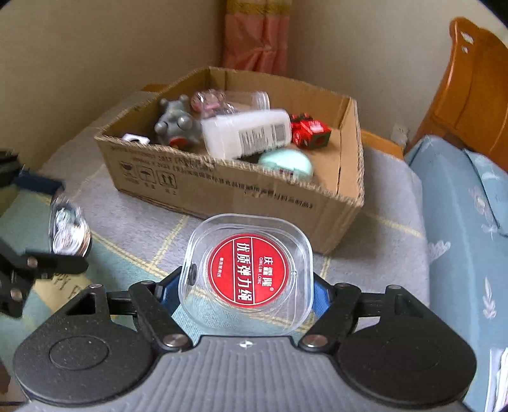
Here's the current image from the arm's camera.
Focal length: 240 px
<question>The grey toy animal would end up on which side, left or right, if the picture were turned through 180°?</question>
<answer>Right</answer>
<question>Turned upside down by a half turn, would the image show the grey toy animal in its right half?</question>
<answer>Yes</answer>
